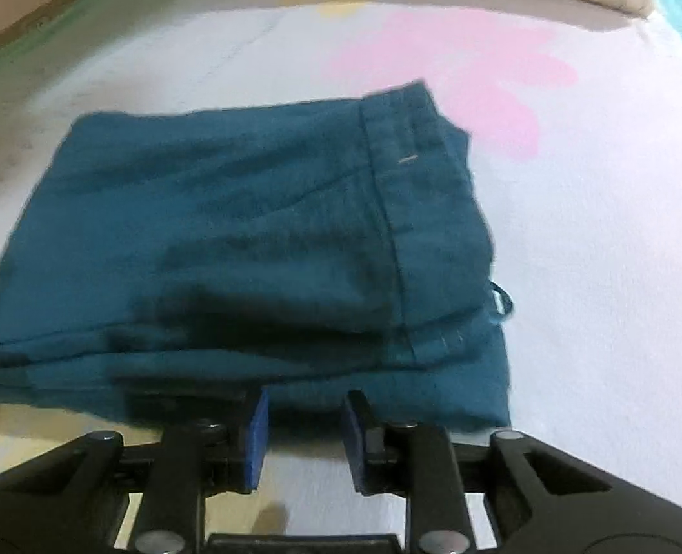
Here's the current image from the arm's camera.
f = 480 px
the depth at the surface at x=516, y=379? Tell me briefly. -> Looking through the camera, the surface at x=516, y=379 is about 21.8 centimeters away.
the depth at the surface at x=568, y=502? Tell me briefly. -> Looking through the camera, the surface at x=568, y=502 is about 6.3 centimeters away.
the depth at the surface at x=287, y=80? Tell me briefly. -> Looking through the camera, the surface at x=287, y=80 is about 42.0 centimeters away.
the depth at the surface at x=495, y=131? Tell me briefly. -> Looking through the camera, the surface at x=495, y=131 is about 34.3 centimeters away.
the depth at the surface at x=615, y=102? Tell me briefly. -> Looking through the camera, the surface at x=615, y=102 is about 36.1 centimeters away.
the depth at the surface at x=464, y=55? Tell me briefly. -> Looking through the camera, the surface at x=464, y=55 is about 42.2 centimeters away.
